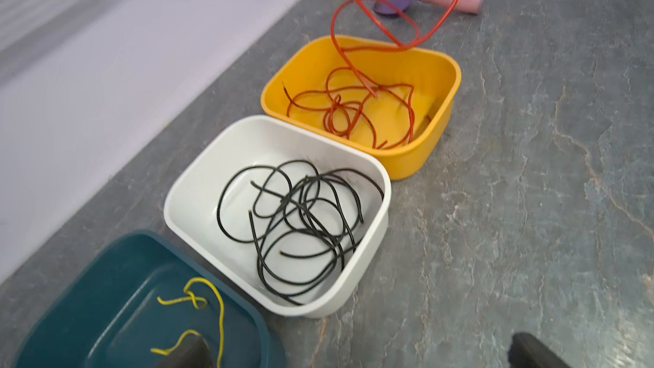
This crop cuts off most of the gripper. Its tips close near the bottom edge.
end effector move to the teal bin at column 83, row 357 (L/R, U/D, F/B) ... Left by 0.29 m / down by 0.21 m / forward by 0.15 m
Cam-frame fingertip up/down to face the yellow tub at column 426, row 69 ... Up
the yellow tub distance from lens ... 0.40 m
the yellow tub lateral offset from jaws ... Right by 0.10 m
